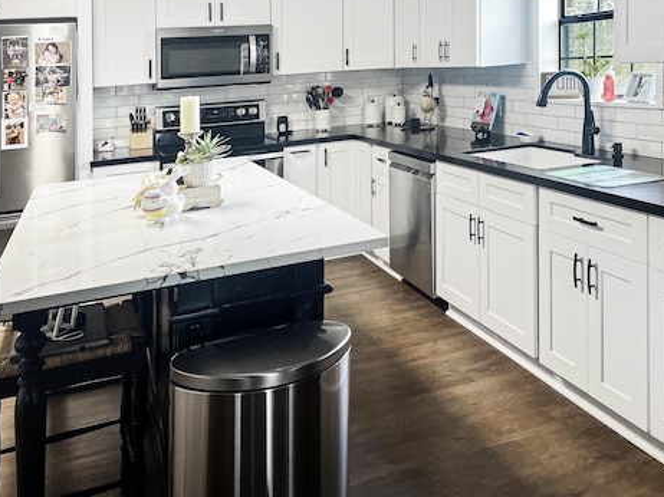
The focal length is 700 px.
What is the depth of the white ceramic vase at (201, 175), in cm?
272.1
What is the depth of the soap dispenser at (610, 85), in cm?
377.1
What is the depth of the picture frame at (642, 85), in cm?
357.0
